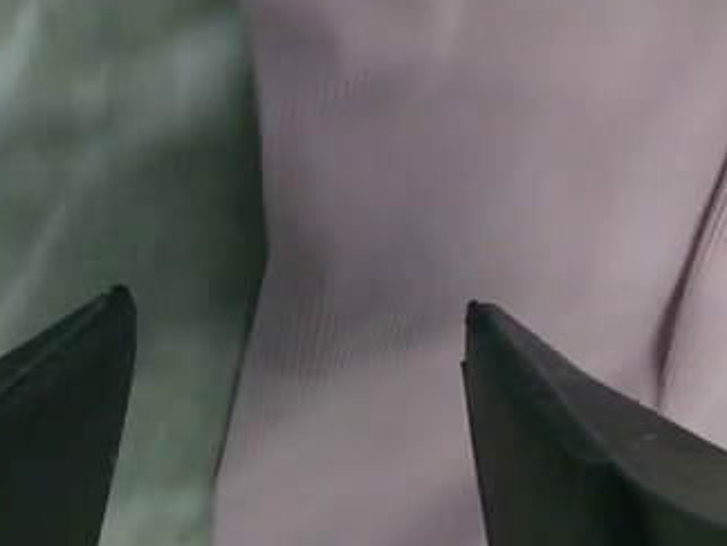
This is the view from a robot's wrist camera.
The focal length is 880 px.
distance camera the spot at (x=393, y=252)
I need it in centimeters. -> 18.2 centimeters.
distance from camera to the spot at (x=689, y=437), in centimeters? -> 9.3 centimeters.
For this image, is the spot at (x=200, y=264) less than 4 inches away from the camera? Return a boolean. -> False
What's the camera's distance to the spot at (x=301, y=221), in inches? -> 6.6 inches.
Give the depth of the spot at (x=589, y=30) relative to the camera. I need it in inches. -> 6.8 inches.
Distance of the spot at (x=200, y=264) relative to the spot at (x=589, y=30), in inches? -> 3.5 inches.
